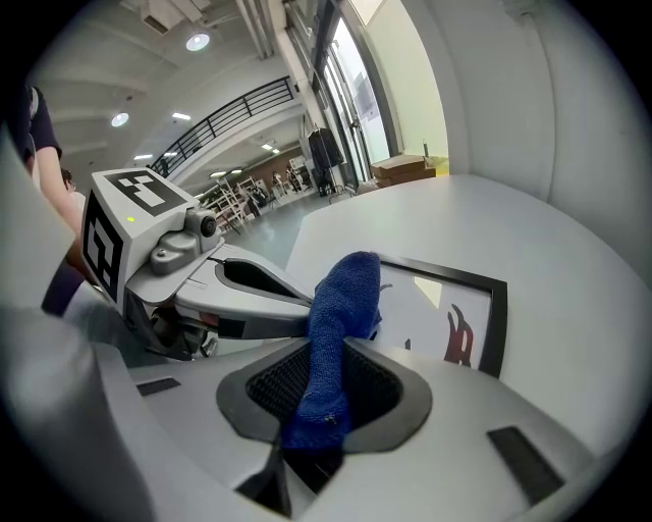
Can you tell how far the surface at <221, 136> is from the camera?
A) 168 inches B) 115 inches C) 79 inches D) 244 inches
B
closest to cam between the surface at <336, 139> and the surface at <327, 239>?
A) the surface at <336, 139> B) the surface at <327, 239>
B
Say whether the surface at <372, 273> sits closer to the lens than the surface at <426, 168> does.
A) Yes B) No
A
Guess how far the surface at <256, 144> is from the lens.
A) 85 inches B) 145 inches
B
